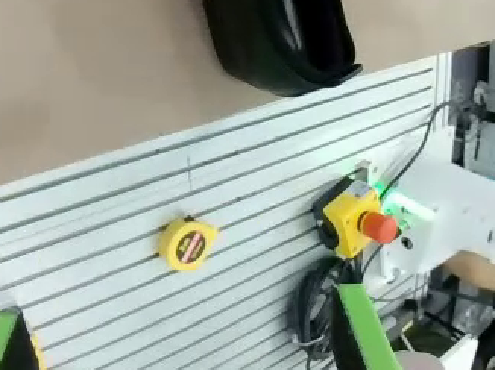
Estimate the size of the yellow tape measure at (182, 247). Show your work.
Actual span ≈ 6.0 cm
Edges: (173, 269), (195, 221)
Span in the image = √((195 − 173)² + (269 − 221)²) = 53 px
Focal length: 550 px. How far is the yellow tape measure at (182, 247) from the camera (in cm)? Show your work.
Distance from the camera = focal length × actual span ÷ span in the image = 550 × 6.0 ÷ 53 = 62.3 cm
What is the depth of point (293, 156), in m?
0.709
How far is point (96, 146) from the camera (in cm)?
38.2
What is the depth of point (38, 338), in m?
0.550
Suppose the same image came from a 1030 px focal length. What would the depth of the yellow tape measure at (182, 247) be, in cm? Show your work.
Distance from the camera = focal length × actual span ÷ span in the image = 1030 × 6.0 ÷ 53 = 116.6 cm
